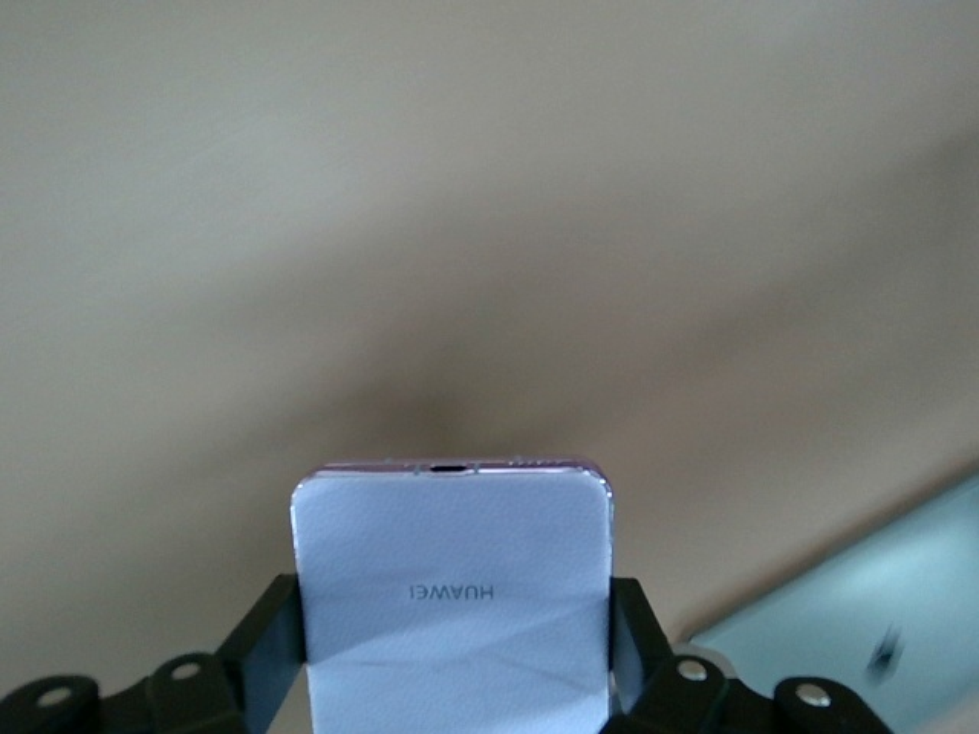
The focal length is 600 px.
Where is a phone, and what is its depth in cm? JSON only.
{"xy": [456, 577], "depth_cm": 13.4}
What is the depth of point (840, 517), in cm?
42.5
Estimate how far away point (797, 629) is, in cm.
44.2
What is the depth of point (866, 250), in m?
0.366
